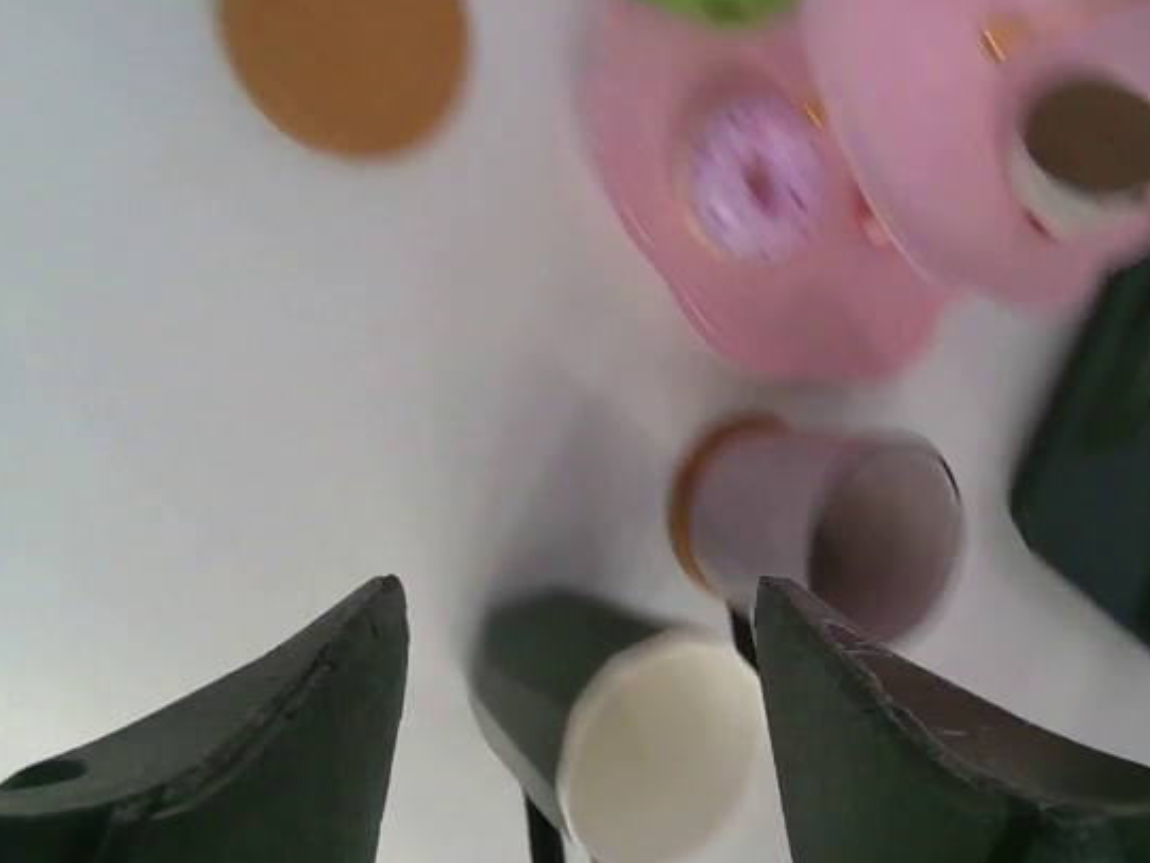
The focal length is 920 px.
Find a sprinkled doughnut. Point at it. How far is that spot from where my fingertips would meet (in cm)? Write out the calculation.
Where the fingertips would meet: at (581, 602), depth: about 14.9 cm
Sprinkled doughnut: at (757, 175), depth: about 38.0 cm
Ahead = object depth - fingertip depth = 38.0 - 14.9 = 23.1 cm
Right of the fingertips: about 7.1 cm
Down from the fingertips: about -15.0 cm
Straight-line distance = sqrt(ahead^2 + right^2 + down^2) = sqrt(23.1^2 + 7.1^2 + (-15.0)^2) = 28.4 cm
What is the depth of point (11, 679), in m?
0.304
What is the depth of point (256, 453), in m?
0.331
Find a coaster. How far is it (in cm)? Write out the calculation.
Position in the image: (345, 47)
Edges: (234, 68), (464, 68)
Size in pixels = 464 - 234 = 230 px
Physical size: about 8.2 cm
Depth = focal length * physical size / size in pixels = 920 * 8.2 / 230 = 32.8 cm
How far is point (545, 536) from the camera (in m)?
0.394
